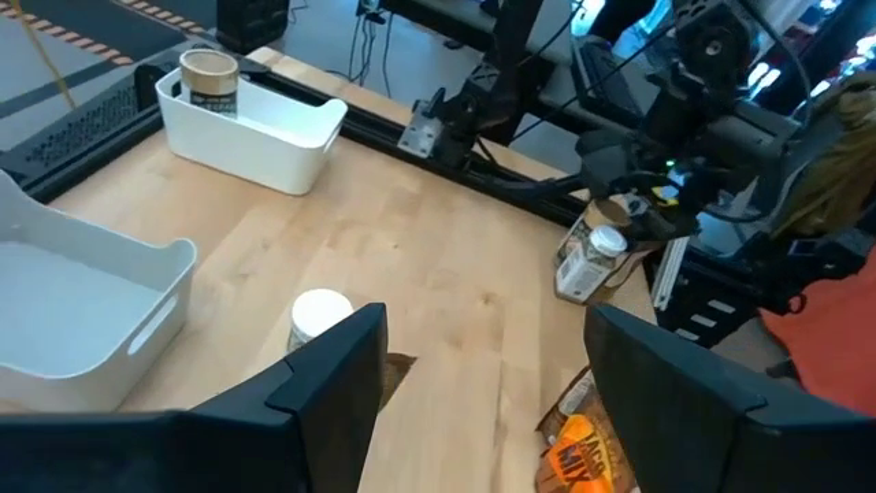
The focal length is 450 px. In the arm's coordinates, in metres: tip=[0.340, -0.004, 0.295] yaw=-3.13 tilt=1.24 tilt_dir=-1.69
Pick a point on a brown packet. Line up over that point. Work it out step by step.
Brown packet: pixel (585, 466)
Going straight down, the gripper lands: below the picture
Error right in the picture ≈ 0.201 m
Error up in the picture ≈ 0.095 m
Picture right, in the arm's axes = (cos(yaw), sin(yaw)) = (cos(-3.13), sin(-3.13)) = (-1.000, -0.012)
Picture up, in the arm's axes = (-sin(yaw), cos(yaw)) = (0.012, -1.000)
Move = error right * picture right + error up * picture up = 0.201 * (-1.000, -0.012) + 0.095 * (0.012, -1.000) = (-0.200, -0.097) m
New position = tip + move = (0.340, -0.004) + (-0.200, -0.097) = (0.140, -0.101) m
Length of the move = sqrt((-0.200)^2 + (-0.097)^2) = 0.222 m
Lined up to begin with (within 0.02 m)? 0.222 >= 0.02, so no
